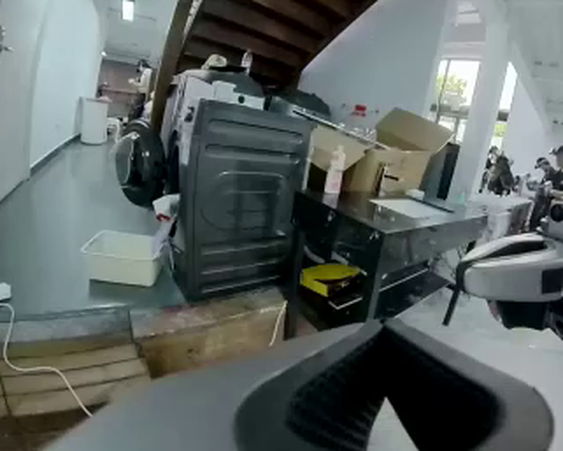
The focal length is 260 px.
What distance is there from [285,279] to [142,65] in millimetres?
5530

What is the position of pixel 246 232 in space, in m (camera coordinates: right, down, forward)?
(-0.154, 0.031, 1.218)

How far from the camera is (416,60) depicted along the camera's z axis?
1.53 meters

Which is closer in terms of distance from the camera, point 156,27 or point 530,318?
point 530,318

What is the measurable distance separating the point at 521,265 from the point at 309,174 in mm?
1199

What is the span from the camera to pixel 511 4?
1.16m

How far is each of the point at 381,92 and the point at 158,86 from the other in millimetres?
2071

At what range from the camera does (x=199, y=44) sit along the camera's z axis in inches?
91.17

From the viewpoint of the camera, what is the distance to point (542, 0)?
2.941 feet

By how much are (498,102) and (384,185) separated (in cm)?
163.4

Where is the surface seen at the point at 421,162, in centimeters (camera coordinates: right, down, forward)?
(80.9, -36.5, 136.9)

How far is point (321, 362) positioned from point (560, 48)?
3468 millimetres

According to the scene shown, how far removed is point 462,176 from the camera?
2006 mm

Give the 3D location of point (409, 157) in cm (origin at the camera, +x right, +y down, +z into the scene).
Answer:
(69.5, -37.6, 131.2)

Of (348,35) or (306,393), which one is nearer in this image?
(306,393)

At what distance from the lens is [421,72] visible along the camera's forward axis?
1.51m

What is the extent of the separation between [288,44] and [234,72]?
112.4cm

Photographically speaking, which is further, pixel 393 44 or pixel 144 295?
pixel 393 44

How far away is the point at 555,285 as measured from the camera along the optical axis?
12.7 cm

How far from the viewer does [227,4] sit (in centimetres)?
187.3

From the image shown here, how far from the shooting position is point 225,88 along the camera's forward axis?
1.13 metres

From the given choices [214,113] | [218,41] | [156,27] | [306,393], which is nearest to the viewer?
[306,393]

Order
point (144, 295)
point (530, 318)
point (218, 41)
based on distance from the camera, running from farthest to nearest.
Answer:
point (218, 41)
point (144, 295)
point (530, 318)
